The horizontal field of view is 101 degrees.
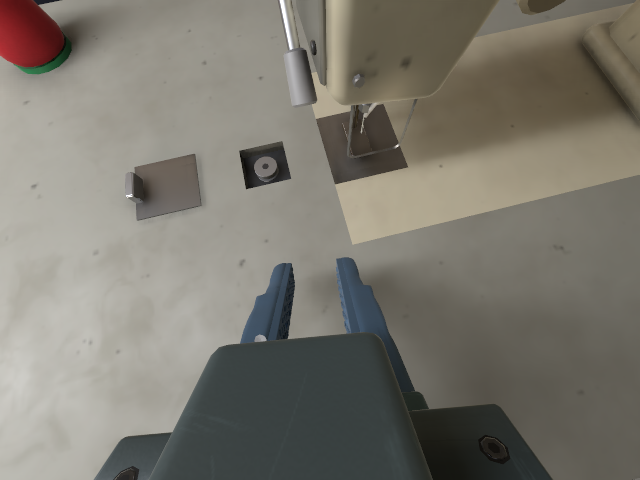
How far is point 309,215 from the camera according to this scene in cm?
21.9

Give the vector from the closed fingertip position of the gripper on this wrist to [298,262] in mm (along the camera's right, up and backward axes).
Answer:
(-14, 3, -41)

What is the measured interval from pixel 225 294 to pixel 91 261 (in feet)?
0.377

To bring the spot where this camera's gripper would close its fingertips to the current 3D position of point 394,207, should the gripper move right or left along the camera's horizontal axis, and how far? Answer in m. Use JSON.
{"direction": "right", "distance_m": 0.064}

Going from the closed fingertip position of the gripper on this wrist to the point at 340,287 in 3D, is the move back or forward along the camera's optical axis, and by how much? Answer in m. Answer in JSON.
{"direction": "back", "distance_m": 0.029}

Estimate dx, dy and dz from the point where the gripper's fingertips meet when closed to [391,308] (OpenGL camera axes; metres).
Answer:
(0.056, -0.030, -0.028)

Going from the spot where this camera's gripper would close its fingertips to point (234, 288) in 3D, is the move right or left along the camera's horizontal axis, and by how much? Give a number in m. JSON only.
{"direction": "left", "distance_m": 0.063}

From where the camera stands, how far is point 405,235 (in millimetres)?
212

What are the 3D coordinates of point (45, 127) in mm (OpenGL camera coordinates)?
(-263, 108, -255)

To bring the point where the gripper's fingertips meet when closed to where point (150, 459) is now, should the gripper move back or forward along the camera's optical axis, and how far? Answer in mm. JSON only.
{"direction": "back", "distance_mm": 116}

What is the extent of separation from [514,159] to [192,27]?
1.147 feet

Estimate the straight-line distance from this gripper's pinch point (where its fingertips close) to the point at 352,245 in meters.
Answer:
0.054

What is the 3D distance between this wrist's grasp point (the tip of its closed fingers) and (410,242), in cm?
8.8

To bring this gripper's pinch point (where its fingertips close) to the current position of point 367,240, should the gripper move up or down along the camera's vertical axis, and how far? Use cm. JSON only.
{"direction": "up", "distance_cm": 2.0}

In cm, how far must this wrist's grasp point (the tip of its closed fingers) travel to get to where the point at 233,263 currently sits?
7.8

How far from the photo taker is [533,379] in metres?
0.179

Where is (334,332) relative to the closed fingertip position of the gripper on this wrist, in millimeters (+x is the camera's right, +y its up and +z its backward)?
(14, -46, -25)

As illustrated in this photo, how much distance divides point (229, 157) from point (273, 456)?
0.796 feet

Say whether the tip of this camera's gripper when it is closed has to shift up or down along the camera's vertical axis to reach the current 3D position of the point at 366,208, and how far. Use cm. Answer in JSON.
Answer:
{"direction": "up", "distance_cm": 4.6}

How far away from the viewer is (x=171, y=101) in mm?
259
